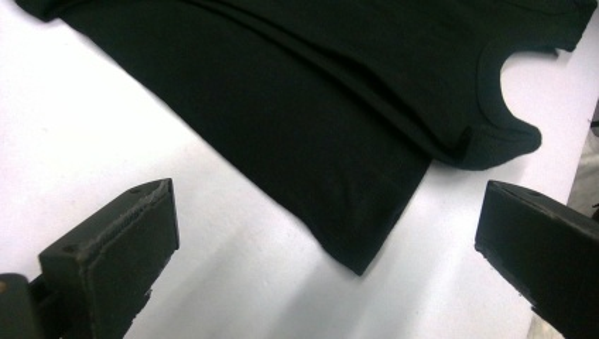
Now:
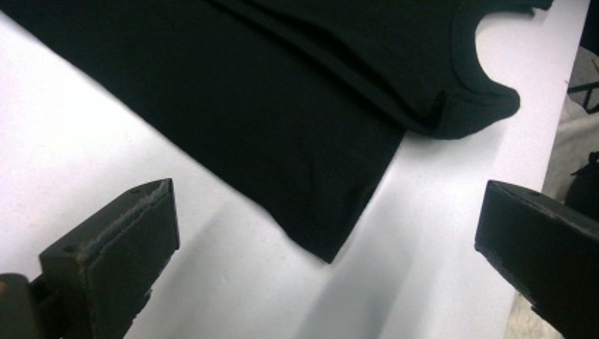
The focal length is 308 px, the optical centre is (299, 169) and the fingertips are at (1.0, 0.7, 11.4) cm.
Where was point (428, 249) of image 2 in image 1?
[450, 270]
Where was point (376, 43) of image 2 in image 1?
[408, 78]
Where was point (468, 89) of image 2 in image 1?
[492, 125]
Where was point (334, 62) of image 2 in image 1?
[369, 94]
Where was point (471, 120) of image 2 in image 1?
[494, 154]
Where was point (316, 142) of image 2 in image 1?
[350, 165]
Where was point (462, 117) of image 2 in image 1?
[486, 151]
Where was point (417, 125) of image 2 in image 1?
[443, 155]
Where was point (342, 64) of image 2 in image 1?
[376, 96]
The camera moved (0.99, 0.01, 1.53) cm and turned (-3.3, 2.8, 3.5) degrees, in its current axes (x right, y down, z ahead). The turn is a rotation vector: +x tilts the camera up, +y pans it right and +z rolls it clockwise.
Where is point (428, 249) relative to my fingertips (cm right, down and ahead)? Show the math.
Same point in image 1: (450, 270)
Lens distortion: small
Without the rotation = (450, 270) rotated by (3.3, -2.8, -3.5) degrees = (435, 240)
Parallax in y = 240 − 249 = -9 px, too small to triangulate
Depth ≈ 12.7 cm
Right of the camera = (x − centre x) × depth / focal length = (428 − 299) × 12.7 / 308 = 5.3 cm
Down from the camera = (y − centre y) × depth / focal length = (249 − 169) × 12.7 / 308 = 3.3 cm
From the fingertips = (right, down, depth) − fingertips = (5.3, 3.3, 12.7) − (1.0, 0.7, 11.4) = (4.3, 2.6, 1.3) cm
Between the fingers? no
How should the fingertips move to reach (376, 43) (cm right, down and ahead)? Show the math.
Same point in image 1: (408, 78)
Lens distortion: small
Without the rotation = (408, 78) rotated by (3.3, -2.8, -3.5) degrees = (387, 54)
Parallax in x = 387 − 376 = 11 px
Pixels from centre = 387 − 299 = 88 px
Depth = (focal length × move right − pixels from centre × move ahead) / parallax = (308 × 0.99 − 88 × 1.53) / 11 = (304.92 − 134.64) / 11 = 170.28 / 11 = 15.5 cm
Right of the camera = (x − centre x) × depth / focal length = (376 − 299) × 15.5 / 308 = 3.9 cm
Down from the camera = (y − centre y) × depth / focal length = (43 − 169) × 15.5 / 308 = -6.3 cm
From the fingertips = (right, down, depth) − fingertips = (3.9, -6.3, 15.5) − (1.0, 0.7, 11.4) = (2.9, -7.0, 4.1) cm
Between the fingers? no
